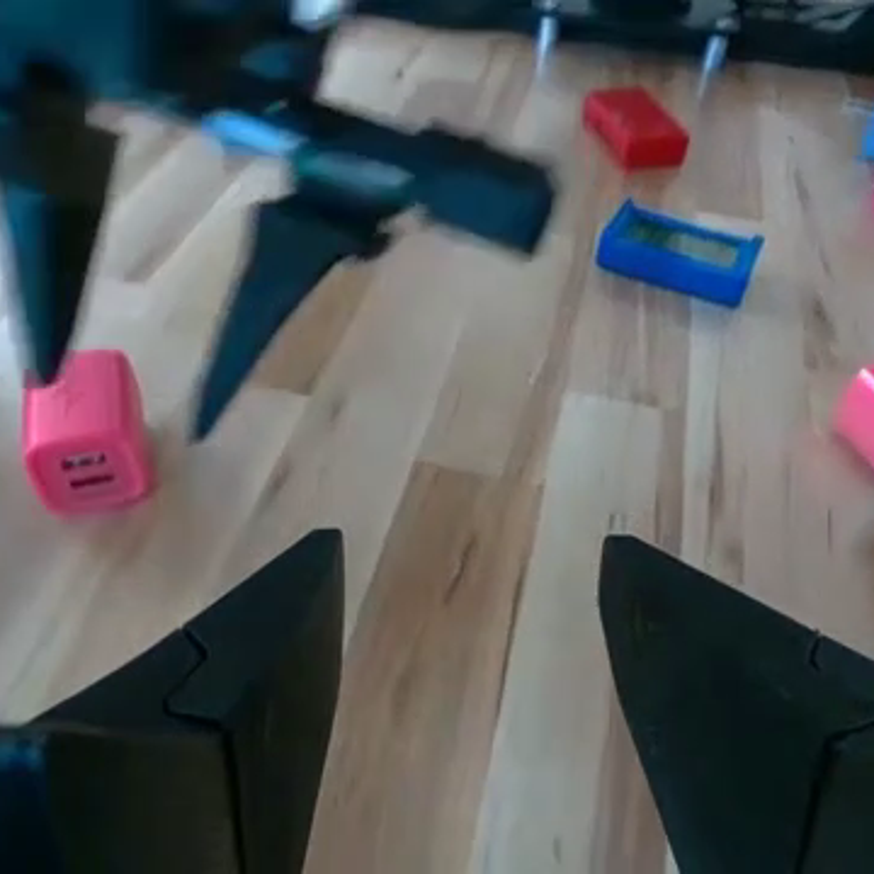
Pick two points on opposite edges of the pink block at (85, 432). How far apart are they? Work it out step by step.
Physical span ≈ 3.4 cm
Opposite edges: (22, 443), (144, 422)
Span in the image = √((144 - 22)² + (443 - 422)²) = 124 px
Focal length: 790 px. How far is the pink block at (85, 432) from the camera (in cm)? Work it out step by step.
Distance from the camera = focal length × physical span / span in the image = 790 × 3.4 / 124 = 21.7 cm
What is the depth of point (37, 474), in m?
0.231
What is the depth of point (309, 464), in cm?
26.3
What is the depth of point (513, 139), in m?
0.427
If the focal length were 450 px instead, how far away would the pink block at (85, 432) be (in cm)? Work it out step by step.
Distance from the camera = focal length × physical span / span in the image = 450 × 3.4 / 124 = 12.3 cm
